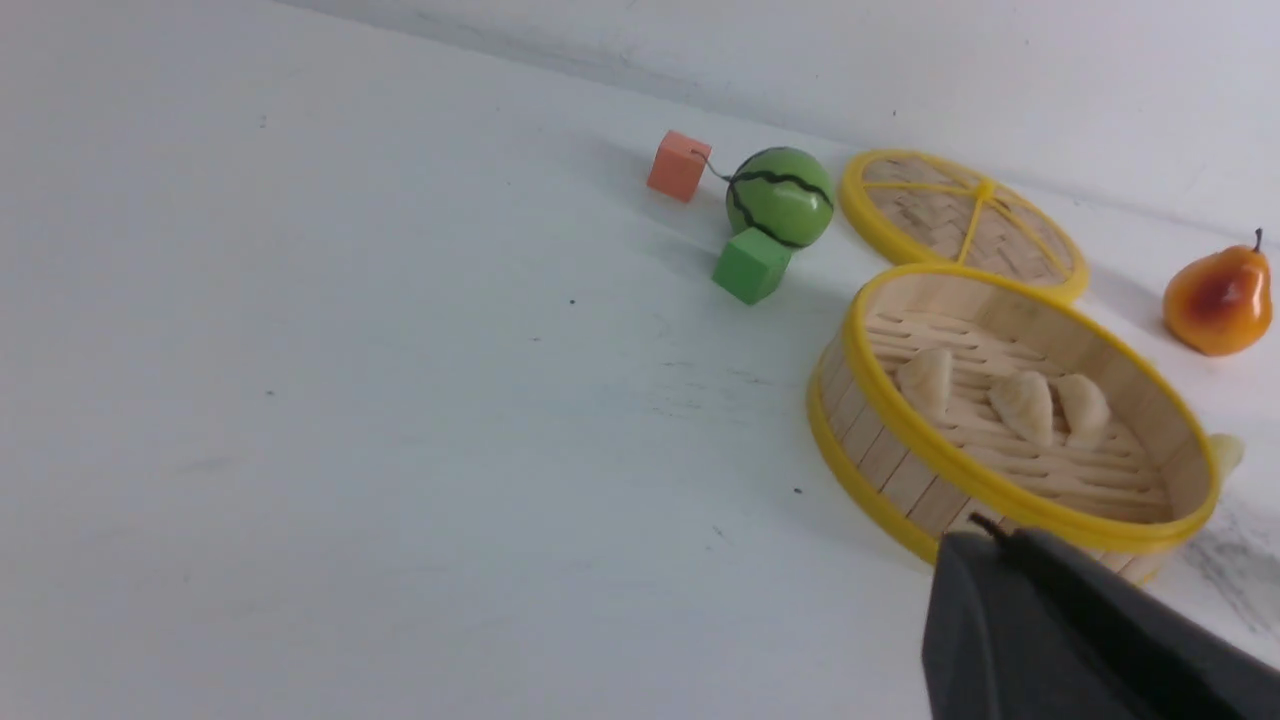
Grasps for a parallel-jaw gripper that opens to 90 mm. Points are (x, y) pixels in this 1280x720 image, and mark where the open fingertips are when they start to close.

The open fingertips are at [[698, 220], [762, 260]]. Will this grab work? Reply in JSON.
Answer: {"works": false, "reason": "slips"}

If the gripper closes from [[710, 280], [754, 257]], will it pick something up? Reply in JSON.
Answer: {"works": true}

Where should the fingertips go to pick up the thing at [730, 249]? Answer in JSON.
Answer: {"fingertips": [[715, 256], [782, 299]]}

